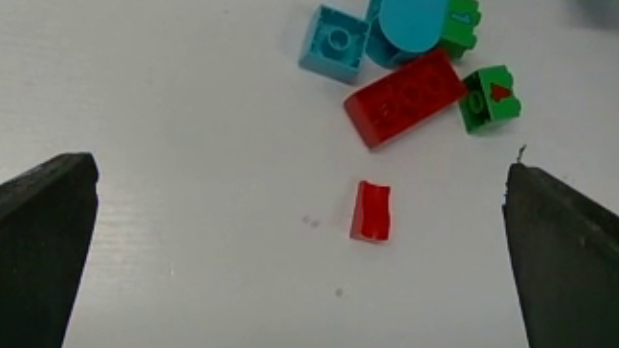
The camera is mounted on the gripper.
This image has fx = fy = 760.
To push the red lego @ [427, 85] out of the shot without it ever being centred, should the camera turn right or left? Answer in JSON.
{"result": "left"}
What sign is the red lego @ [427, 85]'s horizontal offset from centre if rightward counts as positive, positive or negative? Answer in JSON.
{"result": "positive"}
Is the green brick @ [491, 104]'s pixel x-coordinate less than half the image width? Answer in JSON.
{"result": "no"}
